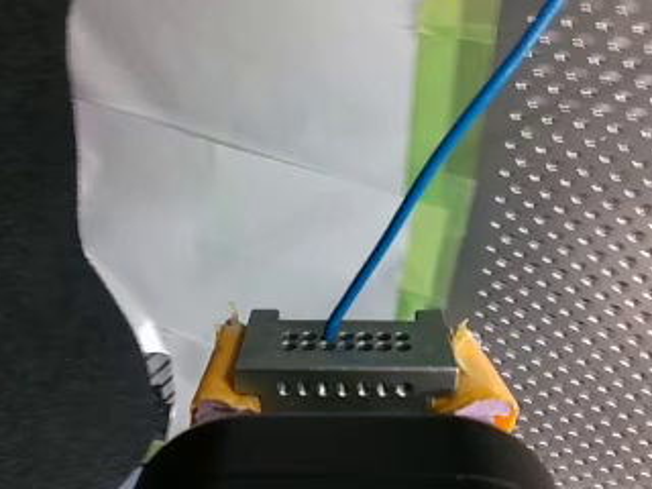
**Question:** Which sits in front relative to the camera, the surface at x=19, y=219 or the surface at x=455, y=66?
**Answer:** the surface at x=455, y=66

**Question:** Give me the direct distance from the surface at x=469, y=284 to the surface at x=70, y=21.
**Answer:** approx. 40.9 cm

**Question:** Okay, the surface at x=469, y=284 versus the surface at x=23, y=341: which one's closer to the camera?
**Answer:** the surface at x=469, y=284

